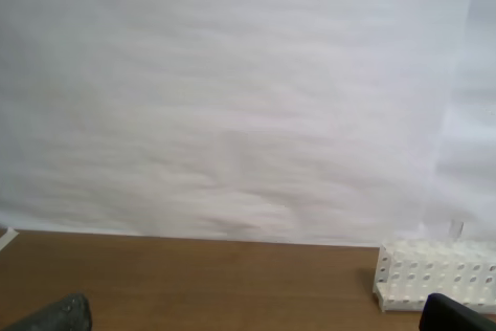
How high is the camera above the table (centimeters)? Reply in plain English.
It's 32.9 cm up.
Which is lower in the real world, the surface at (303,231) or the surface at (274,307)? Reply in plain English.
It's the surface at (274,307).
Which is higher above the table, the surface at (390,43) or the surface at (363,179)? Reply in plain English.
The surface at (390,43) is higher.
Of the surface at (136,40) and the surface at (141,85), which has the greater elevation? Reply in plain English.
The surface at (136,40) is higher.
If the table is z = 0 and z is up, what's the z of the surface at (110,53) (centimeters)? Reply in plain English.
It's 34.6 cm up.
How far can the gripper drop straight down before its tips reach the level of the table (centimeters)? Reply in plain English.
The drop is 26.2 cm.
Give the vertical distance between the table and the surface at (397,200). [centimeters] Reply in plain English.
It's 10.1 cm up.
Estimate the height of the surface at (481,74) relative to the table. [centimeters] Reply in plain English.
It's 33.2 cm up.
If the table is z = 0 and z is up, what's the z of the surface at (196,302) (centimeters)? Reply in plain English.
It's 0.0 cm up.
